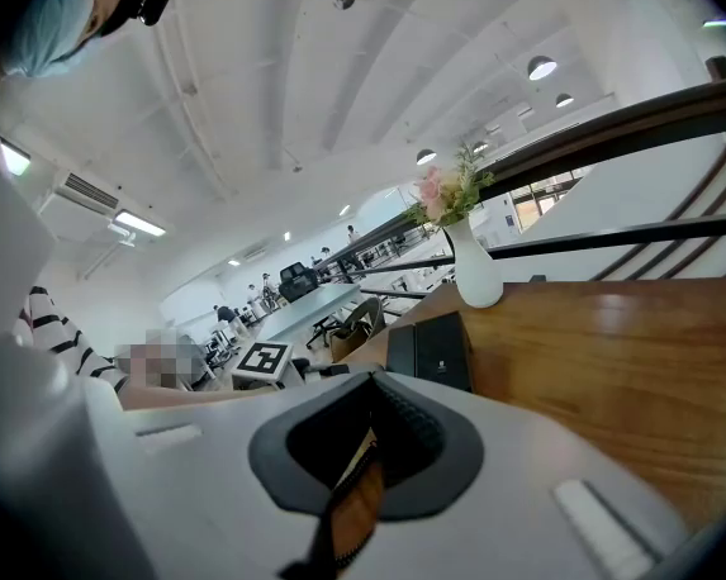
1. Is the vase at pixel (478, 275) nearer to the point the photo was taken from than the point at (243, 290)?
yes
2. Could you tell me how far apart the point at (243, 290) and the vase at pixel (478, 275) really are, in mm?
about 6730 mm
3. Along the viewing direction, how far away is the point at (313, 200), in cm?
about 474.2 cm
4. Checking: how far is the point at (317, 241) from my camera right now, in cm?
about 567.5 cm
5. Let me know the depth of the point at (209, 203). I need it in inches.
about 153.5 in
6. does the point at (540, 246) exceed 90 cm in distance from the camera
no
